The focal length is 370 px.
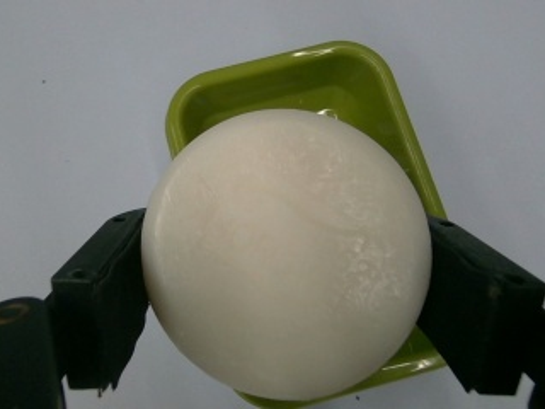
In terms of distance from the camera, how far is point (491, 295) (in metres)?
0.069

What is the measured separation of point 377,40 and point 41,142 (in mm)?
177

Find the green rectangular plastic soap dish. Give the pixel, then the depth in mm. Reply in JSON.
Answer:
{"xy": [355, 79], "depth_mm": 159}

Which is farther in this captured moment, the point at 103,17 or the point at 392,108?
the point at 103,17

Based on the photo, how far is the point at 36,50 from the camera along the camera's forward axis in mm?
183

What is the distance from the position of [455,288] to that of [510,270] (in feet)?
0.034

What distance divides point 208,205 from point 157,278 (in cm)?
1.9

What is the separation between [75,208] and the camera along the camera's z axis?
0.167m

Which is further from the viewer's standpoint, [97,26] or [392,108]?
[97,26]

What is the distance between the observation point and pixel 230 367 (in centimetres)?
7.3

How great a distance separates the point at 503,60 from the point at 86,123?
212 millimetres

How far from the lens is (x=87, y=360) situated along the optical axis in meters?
0.064

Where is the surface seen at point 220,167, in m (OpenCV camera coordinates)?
(-0.011, -0.007, 0.075)

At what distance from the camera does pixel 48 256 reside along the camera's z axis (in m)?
0.161

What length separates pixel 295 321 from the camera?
7.2 centimetres

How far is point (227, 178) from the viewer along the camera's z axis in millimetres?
74

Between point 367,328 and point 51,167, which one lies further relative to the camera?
point 51,167

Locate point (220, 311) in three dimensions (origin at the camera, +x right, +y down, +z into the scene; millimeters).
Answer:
(-10, 21, 72)
